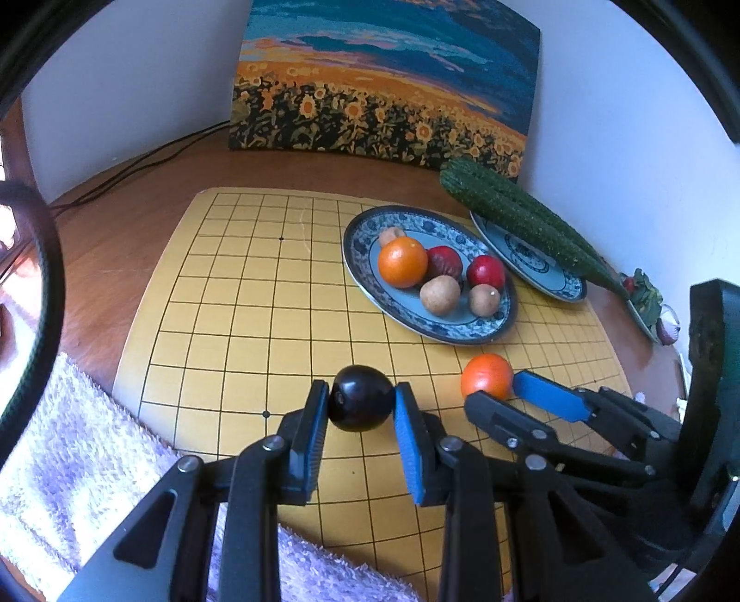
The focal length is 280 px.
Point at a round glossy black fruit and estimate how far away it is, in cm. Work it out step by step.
Position in the image: (363, 396)
Edges: (356, 431), (368, 366)
Span in the image = √((368 − 356)² + (431 − 366)²) = 66 px
Physical span ≈ 2.7 cm
Distance from the camera = focal length × physical span ÷ span in the image = 280 × 2.7 ÷ 66 = 11.5 cm
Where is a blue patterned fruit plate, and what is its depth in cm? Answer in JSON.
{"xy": [527, 262], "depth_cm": 26.9}
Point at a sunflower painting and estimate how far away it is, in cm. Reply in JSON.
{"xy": [415, 82], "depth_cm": 29.4}
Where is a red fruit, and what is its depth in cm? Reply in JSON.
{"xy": [484, 270], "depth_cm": 19.3}
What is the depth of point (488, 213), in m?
0.253
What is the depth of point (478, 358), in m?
0.151
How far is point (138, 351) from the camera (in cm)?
12.5
